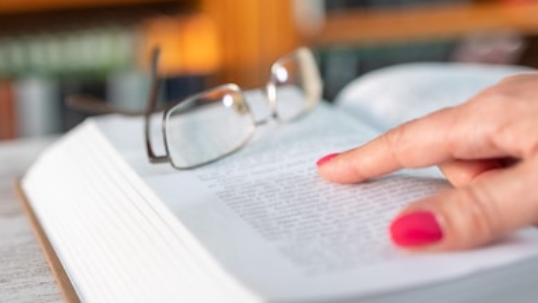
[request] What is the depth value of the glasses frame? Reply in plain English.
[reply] The glasses frame has a depth from the camera of 74.8 cm.
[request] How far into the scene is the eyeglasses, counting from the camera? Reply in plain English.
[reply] From where the picture was taken, the eyeglasses is about 77.9 cm away.
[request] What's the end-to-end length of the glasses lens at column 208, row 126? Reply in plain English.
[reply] The estimate for the length of the glasses lens at column 208, row 126 is 5.2 cm.
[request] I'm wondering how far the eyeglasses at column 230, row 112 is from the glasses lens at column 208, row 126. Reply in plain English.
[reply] The vector from the glasses lens at column 208, row 126 to the eyeglasses at column 230, row 112 has a length of 1.9 cm.
